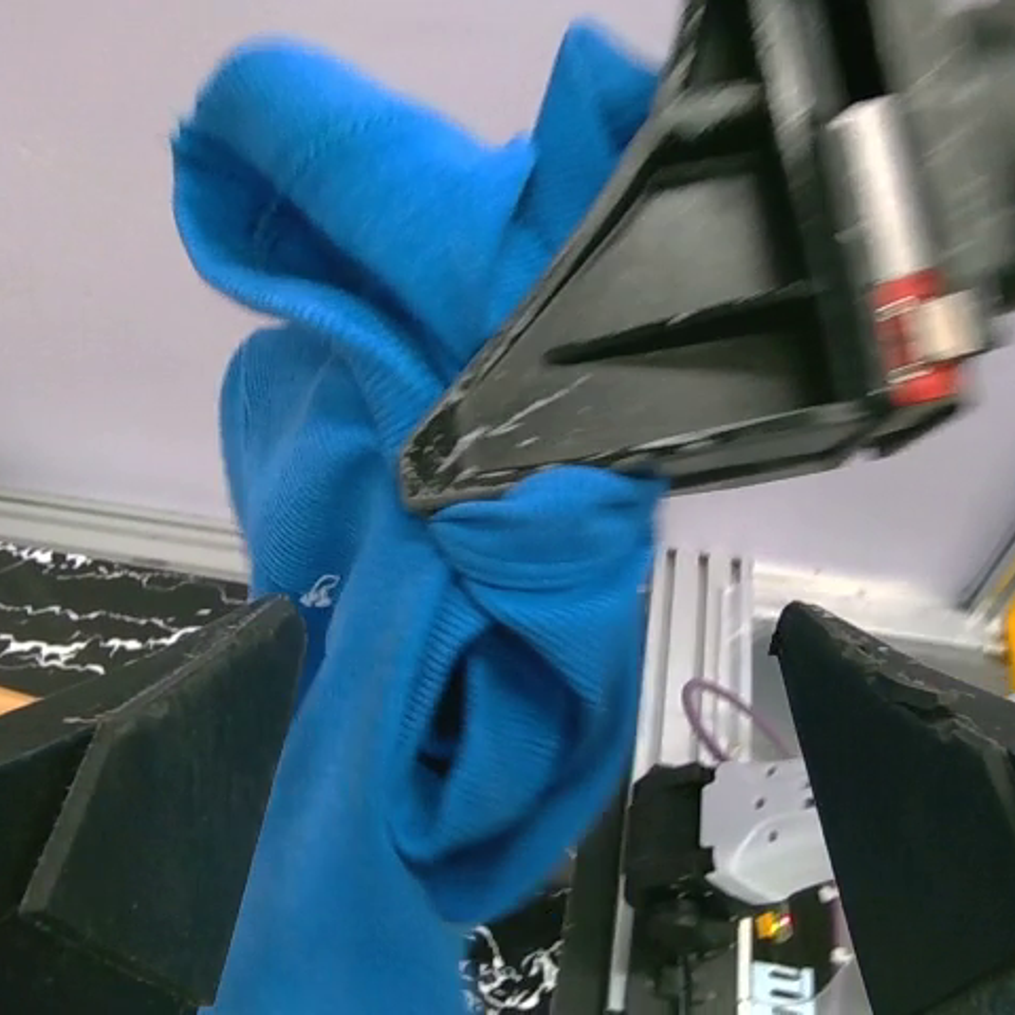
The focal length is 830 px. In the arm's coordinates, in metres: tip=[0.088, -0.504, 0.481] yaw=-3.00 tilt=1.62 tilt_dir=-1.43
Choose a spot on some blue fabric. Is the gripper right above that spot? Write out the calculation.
Blue fabric: pixel (459, 741)
Where the gripper would land: (544, 622)
Offset right in the picture ≈ -0.015 m
Offset up in the picture ≈ -0.013 m
Picture right, in the arm's axes = (cos(yaw), sin(yaw)) = (cos(-3.00), sin(-3.00)) = (-0.990, -0.141)
Picture up, in the arm's axes = (-sin(yaw), cos(yaw)) = (0.141, -0.990)
Move = offset right × picture right + offset up × picture up = -0.015 × (-0.990, -0.141) + (-0.013) × (0.141, -0.990) = (0.013, 0.015) m
New position = tip + move = (0.088, -0.504) + (0.013, 0.015) = (0.101, -0.489) m
Length of the move = √(0.013² + 0.015²) = 0.01985 m
Lined up (within 0.02 m)? 0.01985 < 0.02, so yes
